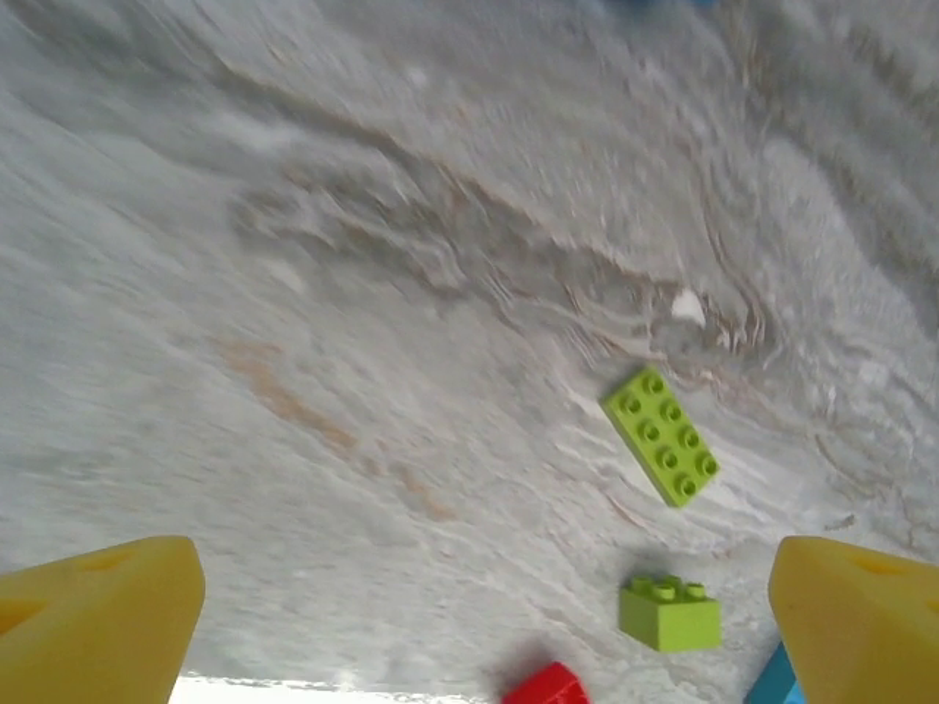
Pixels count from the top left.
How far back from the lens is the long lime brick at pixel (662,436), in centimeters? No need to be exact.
28 centimeters.
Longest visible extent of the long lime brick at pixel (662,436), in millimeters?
63 millimeters.
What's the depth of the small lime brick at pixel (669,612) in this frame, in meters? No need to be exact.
0.24 meters.
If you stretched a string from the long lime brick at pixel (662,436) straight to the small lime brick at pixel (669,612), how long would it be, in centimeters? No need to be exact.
8 centimeters.
